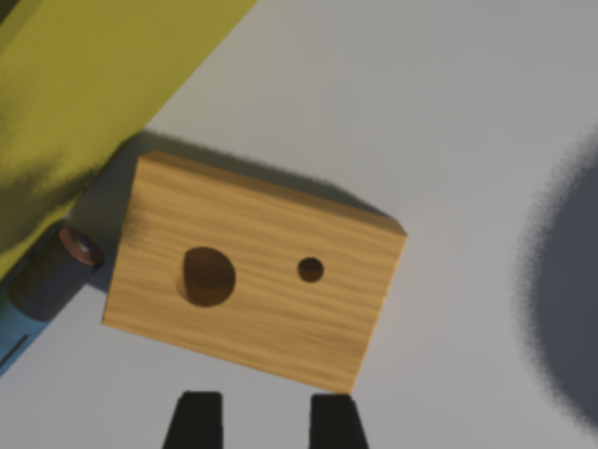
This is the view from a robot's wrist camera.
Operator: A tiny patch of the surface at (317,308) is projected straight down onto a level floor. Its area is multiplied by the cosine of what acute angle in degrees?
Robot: 0
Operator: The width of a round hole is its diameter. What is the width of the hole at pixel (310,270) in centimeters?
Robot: 0.6
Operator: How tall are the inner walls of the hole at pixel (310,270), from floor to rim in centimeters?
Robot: 0.8
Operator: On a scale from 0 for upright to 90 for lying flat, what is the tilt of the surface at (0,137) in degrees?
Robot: 0
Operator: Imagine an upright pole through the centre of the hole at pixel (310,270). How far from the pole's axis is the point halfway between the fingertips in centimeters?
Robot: 1.4
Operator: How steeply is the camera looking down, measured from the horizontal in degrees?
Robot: 77
